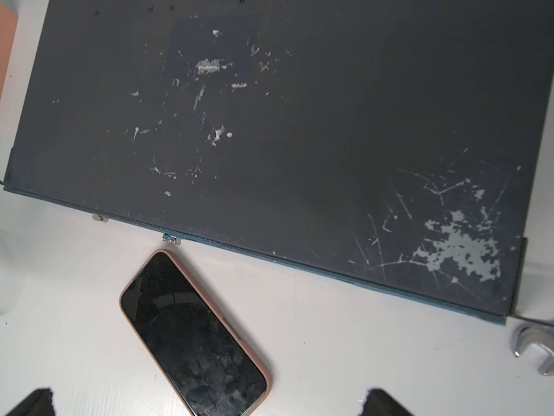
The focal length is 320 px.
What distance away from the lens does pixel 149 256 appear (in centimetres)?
29.8

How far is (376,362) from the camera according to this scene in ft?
0.814

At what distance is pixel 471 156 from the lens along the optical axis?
21.9 centimetres

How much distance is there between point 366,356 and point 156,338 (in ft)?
0.575

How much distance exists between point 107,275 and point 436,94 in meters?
0.313

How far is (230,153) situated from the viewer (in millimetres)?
251

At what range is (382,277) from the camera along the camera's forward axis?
0.217 m

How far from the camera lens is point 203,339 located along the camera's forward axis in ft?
0.866

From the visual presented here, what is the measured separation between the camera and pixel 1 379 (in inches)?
12.17

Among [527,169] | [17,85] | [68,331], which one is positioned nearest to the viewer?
[527,169]

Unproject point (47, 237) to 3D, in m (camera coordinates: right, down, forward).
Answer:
(-0.272, 0.032, 0.328)

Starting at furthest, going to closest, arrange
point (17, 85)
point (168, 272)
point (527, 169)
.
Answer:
1. point (17, 85)
2. point (168, 272)
3. point (527, 169)

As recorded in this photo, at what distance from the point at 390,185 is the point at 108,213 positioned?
22.9cm

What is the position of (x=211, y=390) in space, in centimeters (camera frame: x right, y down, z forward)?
(-5.5, 14.3, 25.6)

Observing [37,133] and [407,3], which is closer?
[407,3]

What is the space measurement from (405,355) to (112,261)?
0.888 ft

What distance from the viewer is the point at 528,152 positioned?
8.42 inches

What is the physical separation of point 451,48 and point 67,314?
1.299 ft

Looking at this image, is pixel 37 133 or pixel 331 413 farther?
pixel 37 133

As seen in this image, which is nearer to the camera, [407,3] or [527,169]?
[527,169]

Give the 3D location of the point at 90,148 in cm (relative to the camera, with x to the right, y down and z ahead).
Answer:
(-18.2, -5.5, 28.1)

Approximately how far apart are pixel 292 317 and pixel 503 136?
0.172 metres

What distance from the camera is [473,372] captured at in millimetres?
238
